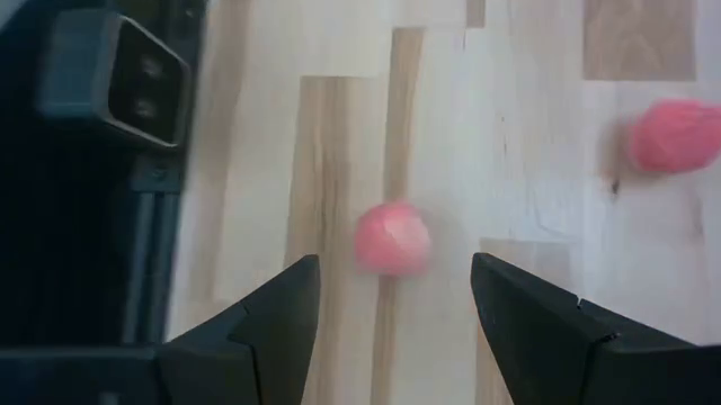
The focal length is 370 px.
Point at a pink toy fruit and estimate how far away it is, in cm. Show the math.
Position in the image: (392, 239)
Endpoints: (353, 244), (428, 234)
Size in pixels = sqrt((428 - 353)**2 + (244 - 234)**2) = 76 px
True size ~ 3.0 cm
Depth = focal length * true size / size in pixels = 370 * 3.0 / 76 = 14.6 cm
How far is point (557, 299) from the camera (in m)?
0.07
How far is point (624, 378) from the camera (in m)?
0.05
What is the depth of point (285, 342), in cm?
7.3
